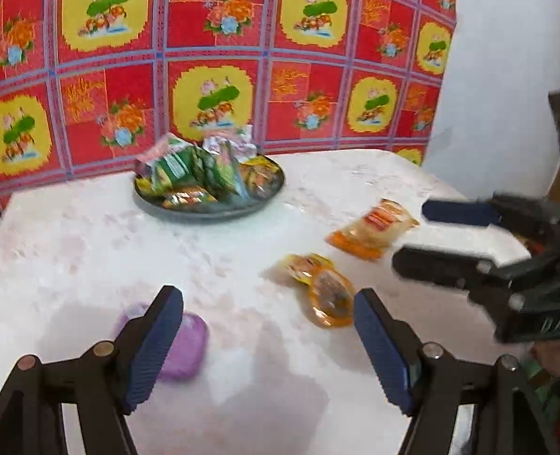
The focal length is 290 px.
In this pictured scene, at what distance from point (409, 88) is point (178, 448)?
0.624 metres

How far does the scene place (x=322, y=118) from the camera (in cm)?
45.2

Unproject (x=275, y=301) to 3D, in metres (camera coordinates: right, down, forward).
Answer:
(-0.003, 0.054, 0.208)

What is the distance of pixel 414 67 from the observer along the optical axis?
457mm

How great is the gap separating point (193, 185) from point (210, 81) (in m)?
0.173

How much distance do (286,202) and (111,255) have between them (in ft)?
0.635

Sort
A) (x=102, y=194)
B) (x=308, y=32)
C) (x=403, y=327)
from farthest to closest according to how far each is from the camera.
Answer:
(x=308, y=32) → (x=102, y=194) → (x=403, y=327)

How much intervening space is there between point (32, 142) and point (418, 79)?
26.66 inches

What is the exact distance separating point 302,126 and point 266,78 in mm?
104

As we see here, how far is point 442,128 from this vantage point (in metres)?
0.609

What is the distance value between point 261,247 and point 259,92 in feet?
0.813

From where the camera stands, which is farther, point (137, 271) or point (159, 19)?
point (159, 19)

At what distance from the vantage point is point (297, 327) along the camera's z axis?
19.0 cm

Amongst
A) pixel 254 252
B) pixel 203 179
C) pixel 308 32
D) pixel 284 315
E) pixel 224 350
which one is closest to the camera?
pixel 224 350

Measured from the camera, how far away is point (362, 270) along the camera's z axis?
0.794ft

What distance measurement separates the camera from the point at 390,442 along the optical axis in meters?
0.123

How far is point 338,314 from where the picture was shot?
190 millimetres

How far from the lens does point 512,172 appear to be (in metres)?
0.985

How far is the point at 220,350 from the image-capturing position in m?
0.169

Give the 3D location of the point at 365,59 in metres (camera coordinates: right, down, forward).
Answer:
(0.147, -0.281, 0.413)

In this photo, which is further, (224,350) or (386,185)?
(386,185)

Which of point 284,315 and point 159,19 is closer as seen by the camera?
point 284,315

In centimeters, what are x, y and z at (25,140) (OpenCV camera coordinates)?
(-34.4, -11.4, 26.2)
